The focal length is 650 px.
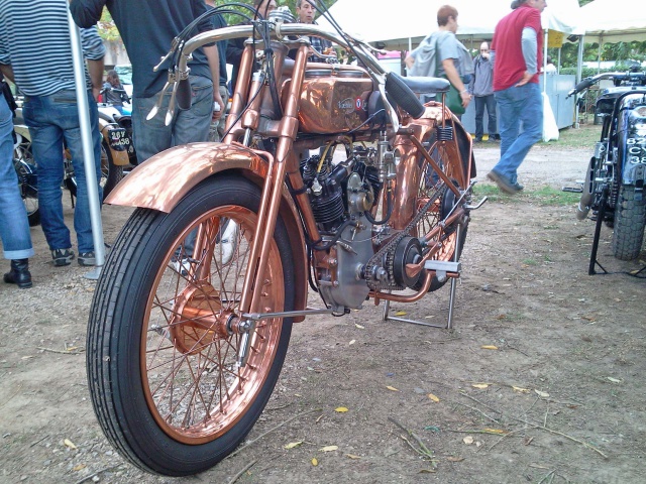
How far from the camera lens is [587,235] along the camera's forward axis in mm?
5398

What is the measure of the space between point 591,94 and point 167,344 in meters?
19.3

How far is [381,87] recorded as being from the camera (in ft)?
7.93

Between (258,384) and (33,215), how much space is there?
443 centimetres

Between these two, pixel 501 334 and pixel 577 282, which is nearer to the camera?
pixel 501 334

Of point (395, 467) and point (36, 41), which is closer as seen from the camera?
point (395, 467)

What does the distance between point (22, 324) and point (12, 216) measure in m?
0.95

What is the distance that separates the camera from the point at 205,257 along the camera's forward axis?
2371 mm

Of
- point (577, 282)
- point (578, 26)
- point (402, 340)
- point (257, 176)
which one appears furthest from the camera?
point (578, 26)

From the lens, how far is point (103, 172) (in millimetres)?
6918

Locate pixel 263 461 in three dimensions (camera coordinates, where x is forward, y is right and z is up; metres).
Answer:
(2.33, -0.21, -0.79)

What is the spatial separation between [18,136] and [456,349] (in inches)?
182

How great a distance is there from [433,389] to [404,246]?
65cm

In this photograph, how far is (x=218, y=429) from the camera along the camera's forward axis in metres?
2.27

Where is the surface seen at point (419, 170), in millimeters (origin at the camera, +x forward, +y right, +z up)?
(3301, 493, 364)

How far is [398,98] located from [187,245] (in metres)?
1.16

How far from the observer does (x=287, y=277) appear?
2.52 m

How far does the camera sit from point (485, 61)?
1324 cm

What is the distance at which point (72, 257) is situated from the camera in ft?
16.4

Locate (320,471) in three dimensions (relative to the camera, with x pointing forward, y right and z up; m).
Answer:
(2.27, -0.01, -0.81)

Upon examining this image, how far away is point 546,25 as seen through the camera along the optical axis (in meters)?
13.5

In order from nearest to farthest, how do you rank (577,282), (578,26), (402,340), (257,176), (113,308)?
(113,308)
(257,176)
(402,340)
(577,282)
(578,26)

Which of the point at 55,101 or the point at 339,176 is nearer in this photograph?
the point at 339,176
